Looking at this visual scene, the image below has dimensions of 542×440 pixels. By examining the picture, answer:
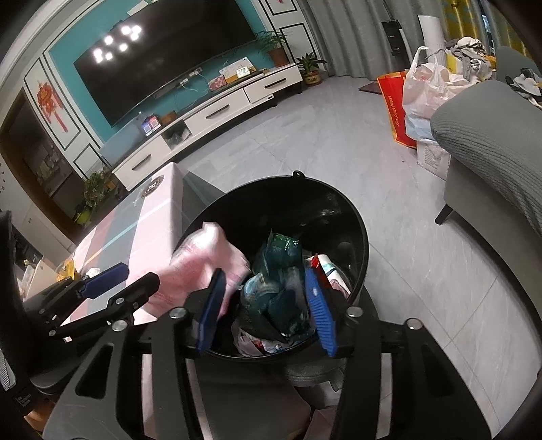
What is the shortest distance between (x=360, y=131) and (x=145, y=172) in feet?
5.91

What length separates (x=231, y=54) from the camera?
1.57 metres

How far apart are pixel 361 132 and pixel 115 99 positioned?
6.944 feet

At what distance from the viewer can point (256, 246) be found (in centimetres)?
33.3

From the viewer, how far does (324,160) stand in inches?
38.39

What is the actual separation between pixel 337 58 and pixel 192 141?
184.5 centimetres

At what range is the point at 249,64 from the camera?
1.67 meters

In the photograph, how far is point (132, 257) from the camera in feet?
1.01

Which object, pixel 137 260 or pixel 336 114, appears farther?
pixel 336 114

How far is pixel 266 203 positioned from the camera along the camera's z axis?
295mm

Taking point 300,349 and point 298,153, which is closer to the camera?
point 300,349

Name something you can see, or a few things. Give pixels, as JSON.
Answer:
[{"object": "teal bag", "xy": [277, 287]}]

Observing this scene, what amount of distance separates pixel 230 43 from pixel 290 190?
2.10m

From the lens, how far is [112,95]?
1294mm

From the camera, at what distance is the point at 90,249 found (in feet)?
1.45

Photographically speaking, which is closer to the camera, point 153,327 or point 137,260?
point 153,327

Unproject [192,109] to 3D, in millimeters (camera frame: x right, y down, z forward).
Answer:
(-663, -967, 1557)

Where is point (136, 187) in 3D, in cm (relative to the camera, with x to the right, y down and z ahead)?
(-129.7, -32.1, 173.2)
